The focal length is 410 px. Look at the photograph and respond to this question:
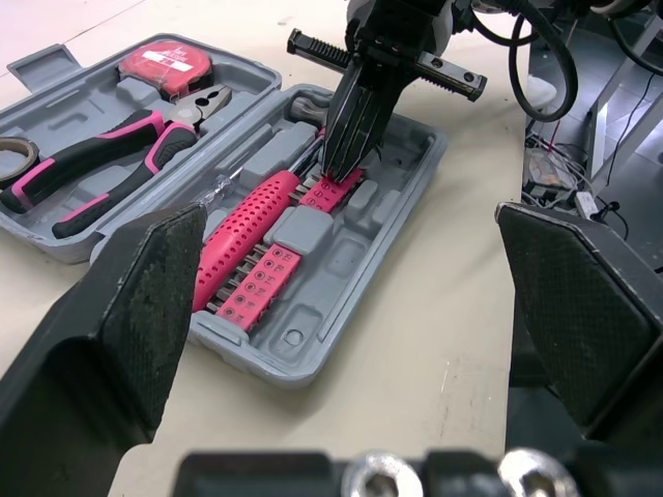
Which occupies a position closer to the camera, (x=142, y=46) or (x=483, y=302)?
(x=483, y=302)

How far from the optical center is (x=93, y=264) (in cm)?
6.4

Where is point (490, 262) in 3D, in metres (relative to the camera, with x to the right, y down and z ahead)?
(0.091, 0.008, 0.232)

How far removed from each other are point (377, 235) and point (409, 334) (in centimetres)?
5.5

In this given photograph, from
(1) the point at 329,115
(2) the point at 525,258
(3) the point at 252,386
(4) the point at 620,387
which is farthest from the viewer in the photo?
(1) the point at 329,115

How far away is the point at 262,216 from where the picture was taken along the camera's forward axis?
222 mm

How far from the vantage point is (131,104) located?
280mm

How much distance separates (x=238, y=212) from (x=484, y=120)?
0.238 m

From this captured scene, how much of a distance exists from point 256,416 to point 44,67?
0.294m

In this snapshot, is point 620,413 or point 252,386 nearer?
point 620,413

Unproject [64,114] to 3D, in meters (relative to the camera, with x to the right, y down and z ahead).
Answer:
(-0.179, -0.090, 0.270)

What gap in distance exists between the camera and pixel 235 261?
0.205 meters

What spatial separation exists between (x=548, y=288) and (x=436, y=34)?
19.7 cm

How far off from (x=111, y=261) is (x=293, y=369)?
0.378 ft

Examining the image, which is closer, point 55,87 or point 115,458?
point 115,458

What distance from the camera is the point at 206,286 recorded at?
0.189m

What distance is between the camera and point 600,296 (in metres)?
0.063

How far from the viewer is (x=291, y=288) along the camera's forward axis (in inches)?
7.83

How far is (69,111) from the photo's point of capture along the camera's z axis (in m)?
0.270

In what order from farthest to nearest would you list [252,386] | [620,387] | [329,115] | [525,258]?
[329,115] > [252,386] > [525,258] > [620,387]

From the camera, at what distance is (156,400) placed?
70 millimetres

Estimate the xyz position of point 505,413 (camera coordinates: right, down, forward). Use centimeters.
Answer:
(7.6, 7.2, 17.5)
